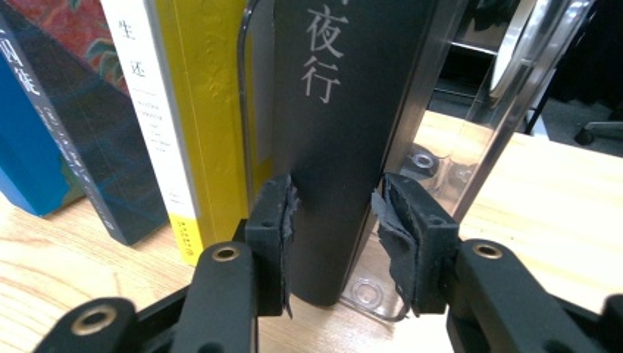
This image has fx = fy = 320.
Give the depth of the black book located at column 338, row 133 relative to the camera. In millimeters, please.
~79 millimeters.
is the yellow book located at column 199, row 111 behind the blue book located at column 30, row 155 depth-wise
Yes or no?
No.
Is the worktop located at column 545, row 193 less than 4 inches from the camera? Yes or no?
No.
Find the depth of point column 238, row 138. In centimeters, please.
~13.3 centimeters.
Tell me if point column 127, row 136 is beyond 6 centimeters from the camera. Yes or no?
Yes.
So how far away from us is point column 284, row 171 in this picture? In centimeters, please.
~9.5 centimeters.
